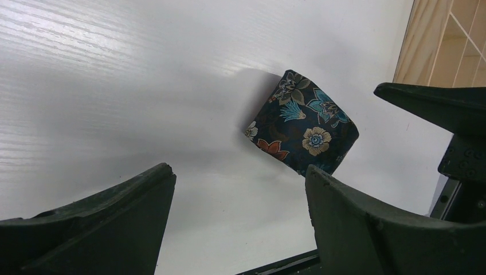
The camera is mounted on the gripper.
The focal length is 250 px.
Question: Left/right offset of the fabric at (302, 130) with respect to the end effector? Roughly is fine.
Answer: Approximately 5 cm right.

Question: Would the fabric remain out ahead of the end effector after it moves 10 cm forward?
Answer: no

